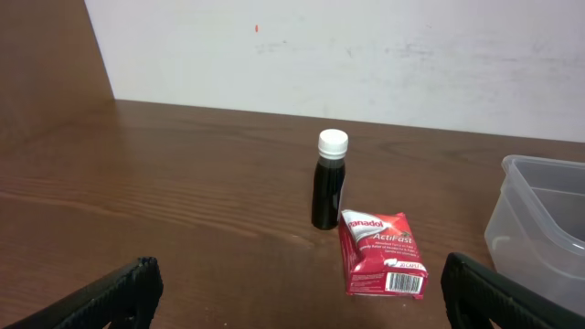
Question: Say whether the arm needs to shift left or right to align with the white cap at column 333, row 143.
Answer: right

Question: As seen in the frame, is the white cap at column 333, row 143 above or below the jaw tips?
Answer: above

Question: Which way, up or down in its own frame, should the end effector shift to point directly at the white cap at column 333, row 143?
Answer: down

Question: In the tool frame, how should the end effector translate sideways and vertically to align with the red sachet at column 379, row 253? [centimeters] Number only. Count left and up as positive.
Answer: [-7.7, -11.6]

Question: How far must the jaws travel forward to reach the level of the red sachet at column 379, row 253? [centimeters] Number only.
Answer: 13.4

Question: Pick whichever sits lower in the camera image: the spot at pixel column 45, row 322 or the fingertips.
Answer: the spot at pixel column 45, row 322

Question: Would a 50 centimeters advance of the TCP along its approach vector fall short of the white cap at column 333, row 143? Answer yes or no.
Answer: no

